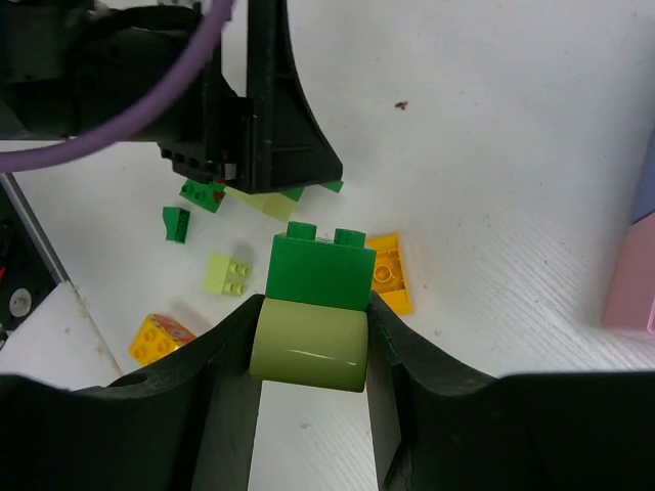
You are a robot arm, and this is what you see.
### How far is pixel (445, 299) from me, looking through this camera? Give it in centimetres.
29.6 cm.

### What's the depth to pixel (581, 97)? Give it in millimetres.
293 mm.

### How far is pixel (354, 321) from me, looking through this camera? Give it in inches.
4.6 in.

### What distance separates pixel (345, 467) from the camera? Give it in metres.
0.295 m.

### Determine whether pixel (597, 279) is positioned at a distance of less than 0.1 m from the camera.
No.

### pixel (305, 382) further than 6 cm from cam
Yes.

